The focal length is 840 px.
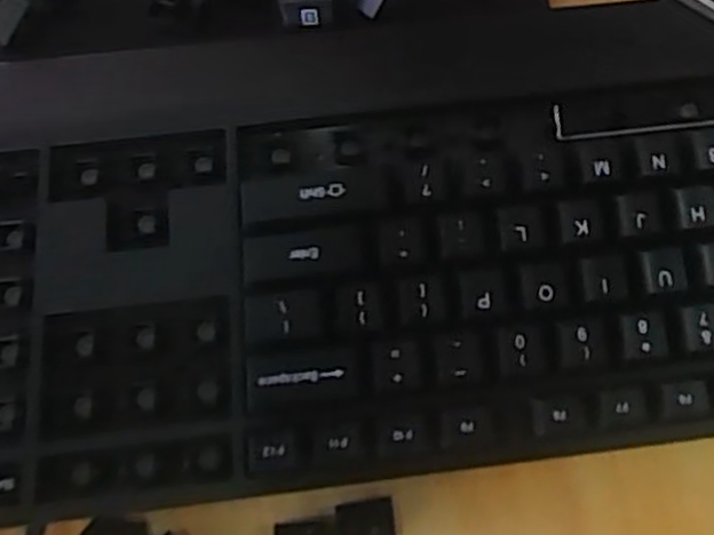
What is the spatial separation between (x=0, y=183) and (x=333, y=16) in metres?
0.124

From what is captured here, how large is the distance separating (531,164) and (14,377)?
6.93 inches

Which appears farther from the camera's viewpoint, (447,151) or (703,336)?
(447,151)

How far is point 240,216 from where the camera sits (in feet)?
0.939

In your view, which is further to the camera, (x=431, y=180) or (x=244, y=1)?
(x=244, y=1)

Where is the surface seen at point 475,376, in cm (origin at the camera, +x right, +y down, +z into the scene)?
(3.7, 3.3, 25.7)

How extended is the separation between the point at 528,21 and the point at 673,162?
83 mm

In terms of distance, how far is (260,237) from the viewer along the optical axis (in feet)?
0.917

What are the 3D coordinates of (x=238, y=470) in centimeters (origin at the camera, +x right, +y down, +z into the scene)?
(-3.3, 6.0, 26.9)

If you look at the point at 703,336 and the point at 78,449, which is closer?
the point at 703,336

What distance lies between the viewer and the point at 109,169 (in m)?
0.302

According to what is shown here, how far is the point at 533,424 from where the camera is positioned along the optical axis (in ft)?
0.825

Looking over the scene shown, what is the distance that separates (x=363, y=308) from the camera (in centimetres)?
26.6

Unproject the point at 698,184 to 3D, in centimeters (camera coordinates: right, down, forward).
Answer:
(11.0, -2.6, 25.4)

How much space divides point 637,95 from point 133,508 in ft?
0.688

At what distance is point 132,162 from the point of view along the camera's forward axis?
0.302 metres

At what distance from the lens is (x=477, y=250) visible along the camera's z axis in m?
0.263

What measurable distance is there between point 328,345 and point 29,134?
0.128m

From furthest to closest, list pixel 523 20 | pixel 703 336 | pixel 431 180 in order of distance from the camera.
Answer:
pixel 523 20, pixel 431 180, pixel 703 336

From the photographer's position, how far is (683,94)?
0.273 meters

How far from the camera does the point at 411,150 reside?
0.954ft

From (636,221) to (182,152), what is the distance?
0.156 m

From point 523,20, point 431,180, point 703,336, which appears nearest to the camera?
point 703,336
